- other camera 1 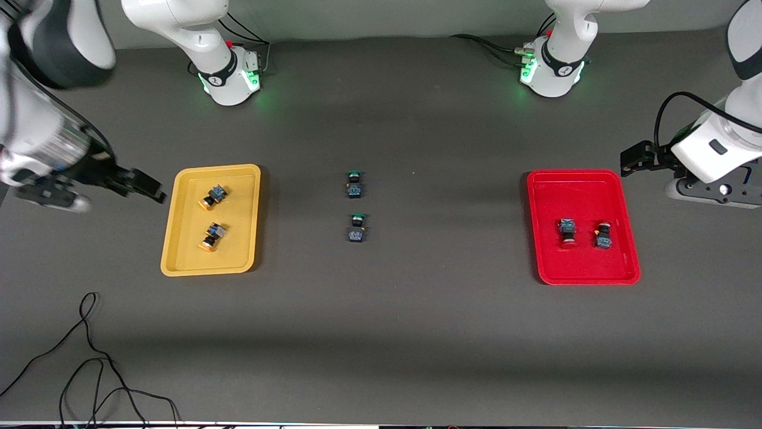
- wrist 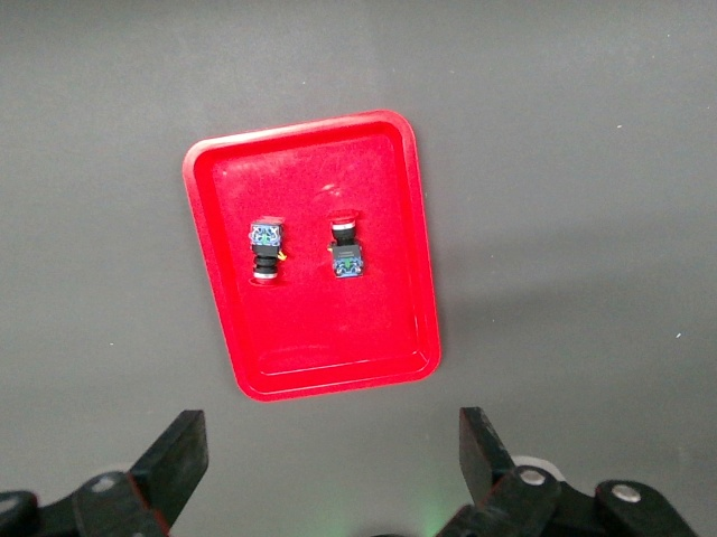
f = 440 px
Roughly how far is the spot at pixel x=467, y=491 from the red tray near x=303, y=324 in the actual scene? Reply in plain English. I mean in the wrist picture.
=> About 35.6 cm apart.
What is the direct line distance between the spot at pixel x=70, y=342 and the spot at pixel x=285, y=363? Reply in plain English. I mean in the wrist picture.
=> Somewhere around 28.7 cm.
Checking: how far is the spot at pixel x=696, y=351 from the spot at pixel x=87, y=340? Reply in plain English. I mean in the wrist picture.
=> It's about 81.8 cm.
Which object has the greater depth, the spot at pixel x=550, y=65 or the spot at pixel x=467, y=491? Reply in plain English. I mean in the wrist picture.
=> My answer is the spot at pixel x=467, y=491.
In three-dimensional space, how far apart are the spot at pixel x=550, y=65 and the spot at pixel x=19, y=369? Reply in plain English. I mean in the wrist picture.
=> Best guess: 77.6 cm.
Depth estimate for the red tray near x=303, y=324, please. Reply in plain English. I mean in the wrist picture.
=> 56.8 cm or so.
